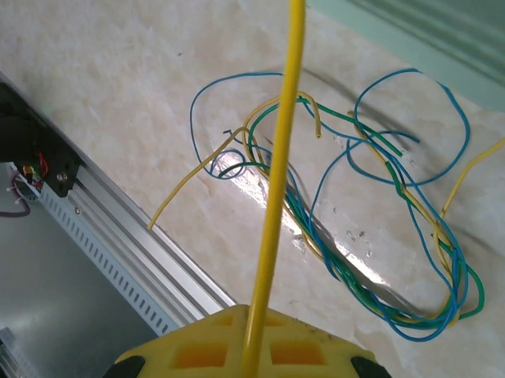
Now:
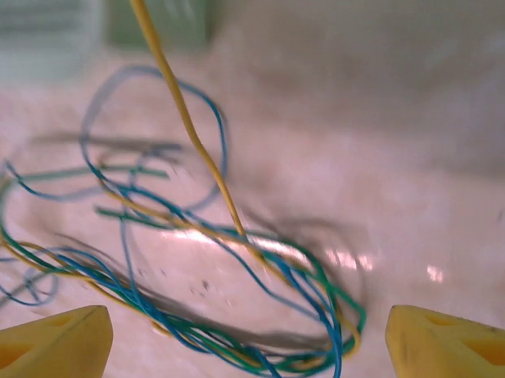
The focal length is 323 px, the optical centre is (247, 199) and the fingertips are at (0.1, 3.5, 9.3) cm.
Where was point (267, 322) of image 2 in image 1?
[386, 280]
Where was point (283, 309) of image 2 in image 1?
[408, 278]
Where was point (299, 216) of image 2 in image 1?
[470, 230]
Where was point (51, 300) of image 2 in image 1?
[227, 179]
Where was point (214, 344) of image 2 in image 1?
[347, 277]
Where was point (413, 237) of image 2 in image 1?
out of view
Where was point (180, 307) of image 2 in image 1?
[329, 237]
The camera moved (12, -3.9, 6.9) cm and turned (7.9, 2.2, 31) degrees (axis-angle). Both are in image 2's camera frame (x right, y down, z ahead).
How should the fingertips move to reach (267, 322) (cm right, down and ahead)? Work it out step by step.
In image 1: (386, 280)
Lens distortion: small
Corrected for the turn = (386, 280) rotated by (-7.9, -2.2, -31) degrees = (409, 243)
Shift in x = 409 - 267 = 142 px
Pixels from centre = 409 - 247 = 162 px
Depth = (focal length * move right - pixels from centre * move ahead) / shift = (323 * 12 - 162 * 6.9) / 142 = (3876 - 1117.8) / 142 = 2758.2 / 142 = 19.4 cm
Right of the camera = (x - centre x) * depth / focal length = (267 - 247) * 19.4 / 323 = 1.2 cm
Down from the camera = (y - centre y) * depth / focal length = (322 - 199) * 19.4 / 323 = 7.4 cm
From the fingertips = (right, down, depth) - fingertips = (1.2, 7.4, 19.4) - (0.1, 3.5, 9.3) = (1.1, 3.9, 10.1) cm
If I closed now, would that point be between the fingertips? no
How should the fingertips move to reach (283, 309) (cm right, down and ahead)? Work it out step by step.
In image 1: (408, 278)
Lens distortion: small
Corrected for the turn = (408, 278) rotated by (-7.9, -2.2, -31) degrees = (426, 229)
Shift in x = 426 - 283 = 143 px
Pixels from centre = 426 - 247 = 179 px
Depth = (focal length * move right - pixels from centre * move ahead) / shift = (323 * 12 - 179 * 6.9) / 143 = (3876 - 1235.1) / 143 = 2640.9 / 143 = 18.5 cm
Right of the camera = (x - centre x) * depth / focal length = (283 - 247) * 18.5 / 323 = 2.1 cm
Down from the camera = (y - centre y) * depth / focal length = (309 - 199) * 18.5 / 323 = 6.3 cm
From the fingertips = (right, down, depth) - fingertips = (2.1, 6.3, 18.5) - (0.1, 3.5, 9.3) = (2.0, 2.8, 9.2) cm
If I closed now, would that point be between the fingertips? no
